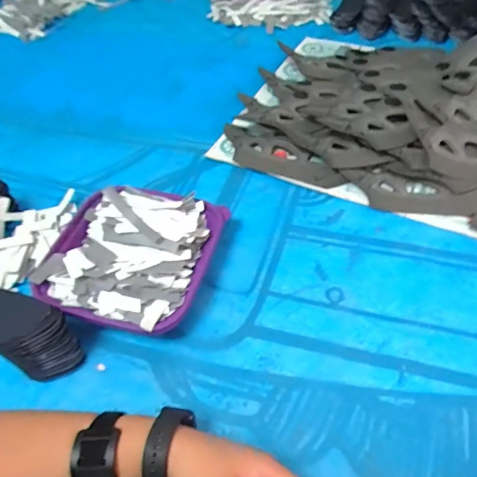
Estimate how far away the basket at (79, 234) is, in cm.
48.8
